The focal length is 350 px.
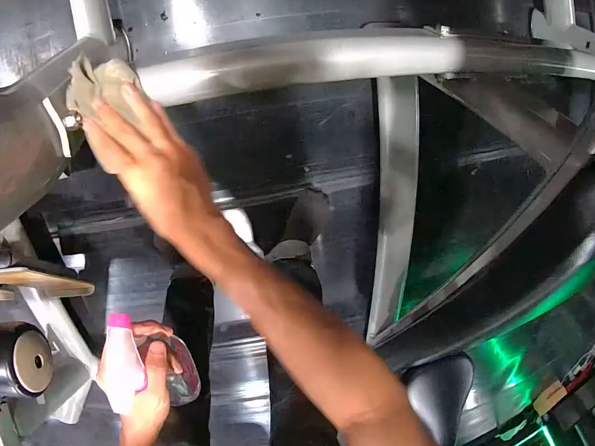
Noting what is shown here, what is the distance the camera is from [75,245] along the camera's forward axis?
0.771 metres

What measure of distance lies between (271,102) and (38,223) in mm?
657

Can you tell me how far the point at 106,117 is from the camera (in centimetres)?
28.0

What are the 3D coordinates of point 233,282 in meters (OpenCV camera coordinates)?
(-0.056, 0.054, 0.301)

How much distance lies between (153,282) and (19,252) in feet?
1.302

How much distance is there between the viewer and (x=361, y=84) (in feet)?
2.377

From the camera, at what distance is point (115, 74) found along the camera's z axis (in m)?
0.275

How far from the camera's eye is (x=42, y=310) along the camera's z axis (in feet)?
2.544

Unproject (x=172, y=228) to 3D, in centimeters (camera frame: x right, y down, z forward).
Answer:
(-11.4, 0.6, 30.0)

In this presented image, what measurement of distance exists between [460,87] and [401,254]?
1.774ft

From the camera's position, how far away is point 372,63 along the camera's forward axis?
0.353 meters

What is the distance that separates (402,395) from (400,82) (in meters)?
0.599

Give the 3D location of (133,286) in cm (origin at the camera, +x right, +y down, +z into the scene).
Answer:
(-47.1, 19.4, 91.3)

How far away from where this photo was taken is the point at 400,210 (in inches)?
32.74

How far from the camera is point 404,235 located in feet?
2.848

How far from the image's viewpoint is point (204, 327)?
2.301ft
